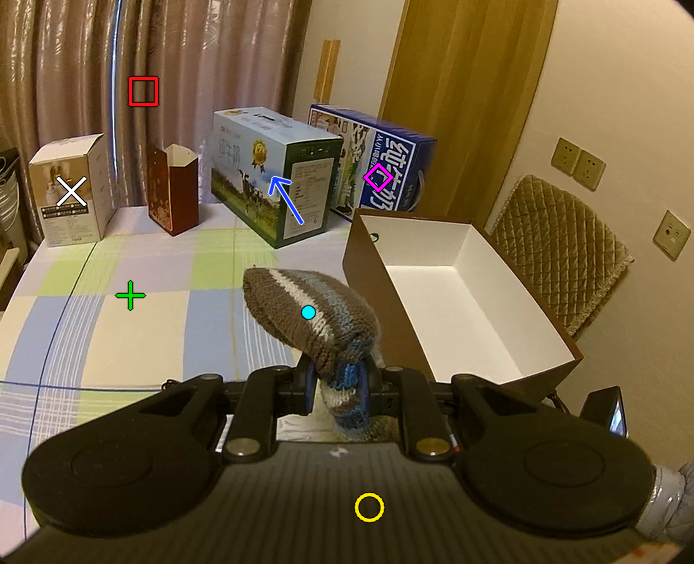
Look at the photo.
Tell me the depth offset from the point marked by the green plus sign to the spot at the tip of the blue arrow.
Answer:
8.7 centimetres
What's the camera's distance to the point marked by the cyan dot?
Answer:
11.3 centimetres
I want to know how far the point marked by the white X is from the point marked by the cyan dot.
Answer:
56.9 centimetres
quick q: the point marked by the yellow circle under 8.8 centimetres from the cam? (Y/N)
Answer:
Y
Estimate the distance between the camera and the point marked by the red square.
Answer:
100.4 centimetres
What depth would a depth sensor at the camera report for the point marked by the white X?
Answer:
41.0 centimetres
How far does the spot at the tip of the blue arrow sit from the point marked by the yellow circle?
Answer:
52.0 centimetres
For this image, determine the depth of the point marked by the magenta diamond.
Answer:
61.4 centimetres
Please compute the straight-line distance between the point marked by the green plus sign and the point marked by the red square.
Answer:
110.2 centimetres
